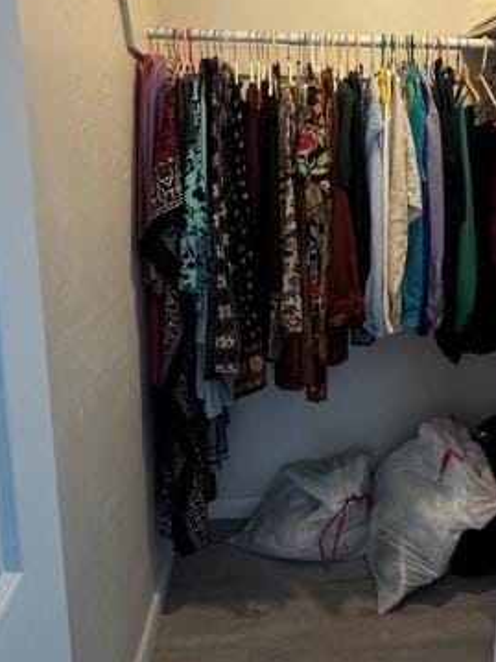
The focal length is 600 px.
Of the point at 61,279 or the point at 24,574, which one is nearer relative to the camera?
the point at 24,574

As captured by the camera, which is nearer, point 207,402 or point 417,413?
point 207,402

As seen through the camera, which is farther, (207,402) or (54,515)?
(207,402)

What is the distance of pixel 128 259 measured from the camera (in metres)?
1.60

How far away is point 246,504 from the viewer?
242 cm

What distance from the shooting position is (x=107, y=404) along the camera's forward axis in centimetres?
143

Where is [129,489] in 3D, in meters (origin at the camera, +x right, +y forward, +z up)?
(-0.29, 1.64, -0.39)

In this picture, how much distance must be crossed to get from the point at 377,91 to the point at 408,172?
25 centimetres

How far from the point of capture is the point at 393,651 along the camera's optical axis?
1820 mm

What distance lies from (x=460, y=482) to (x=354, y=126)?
1203 mm

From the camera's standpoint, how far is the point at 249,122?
64.5 inches

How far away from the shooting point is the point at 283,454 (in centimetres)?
238

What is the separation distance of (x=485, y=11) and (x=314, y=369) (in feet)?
4.53

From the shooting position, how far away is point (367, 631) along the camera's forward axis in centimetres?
190

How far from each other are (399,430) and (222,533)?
2.54 feet

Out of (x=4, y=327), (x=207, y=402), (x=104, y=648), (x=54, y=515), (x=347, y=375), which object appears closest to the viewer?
(x=4, y=327)

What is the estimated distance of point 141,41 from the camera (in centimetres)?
167

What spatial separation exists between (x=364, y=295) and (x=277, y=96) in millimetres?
626

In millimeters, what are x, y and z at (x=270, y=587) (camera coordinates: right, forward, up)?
(91, 2109, -836)

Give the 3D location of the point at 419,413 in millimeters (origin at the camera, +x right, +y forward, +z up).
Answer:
(683, 2334, -314)

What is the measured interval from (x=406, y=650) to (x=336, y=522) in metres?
0.45

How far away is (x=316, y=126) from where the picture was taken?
5.37ft

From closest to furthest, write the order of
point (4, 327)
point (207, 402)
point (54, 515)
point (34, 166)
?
point (4, 327) < point (54, 515) < point (34, 166) < point (207, 402)
